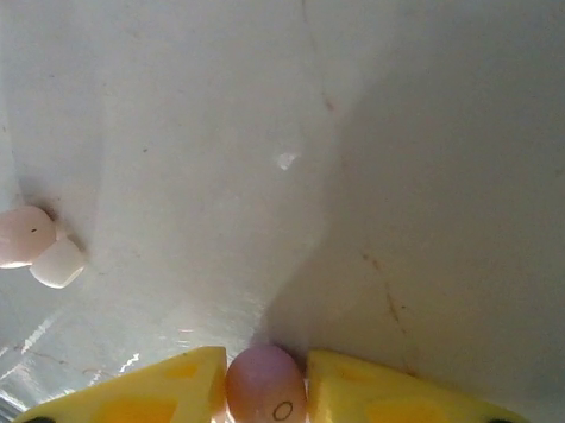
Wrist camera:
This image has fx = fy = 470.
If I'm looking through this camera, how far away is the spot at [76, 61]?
The spot at [76, 61] sits about 79 mm away.

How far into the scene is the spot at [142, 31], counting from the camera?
About 69 mm from the camera.

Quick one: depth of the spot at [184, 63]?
About 68 mm from the camera.

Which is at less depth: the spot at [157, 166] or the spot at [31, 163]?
That would be the spot at [157, 166].

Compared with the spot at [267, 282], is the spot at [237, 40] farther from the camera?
No

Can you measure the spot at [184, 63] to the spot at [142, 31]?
It's about 9 mm.

